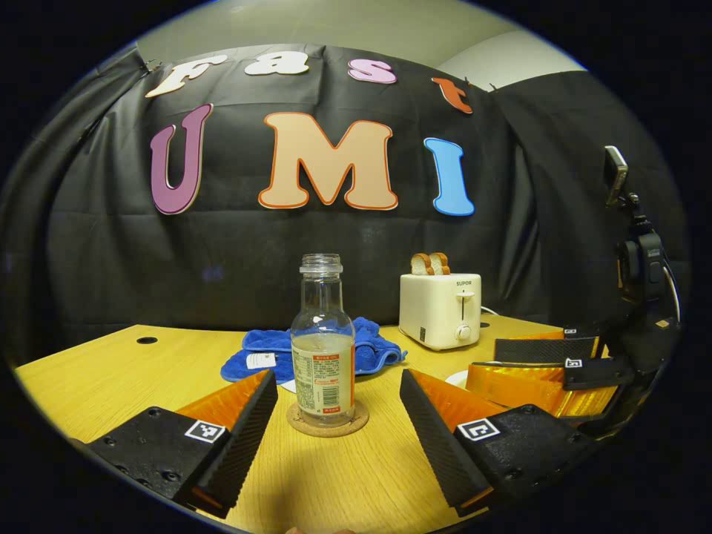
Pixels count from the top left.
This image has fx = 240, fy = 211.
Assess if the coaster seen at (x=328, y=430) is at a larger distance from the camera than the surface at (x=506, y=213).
no

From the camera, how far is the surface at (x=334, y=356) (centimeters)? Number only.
17.7

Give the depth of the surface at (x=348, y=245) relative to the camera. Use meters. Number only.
0.556

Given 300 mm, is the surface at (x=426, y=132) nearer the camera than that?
no

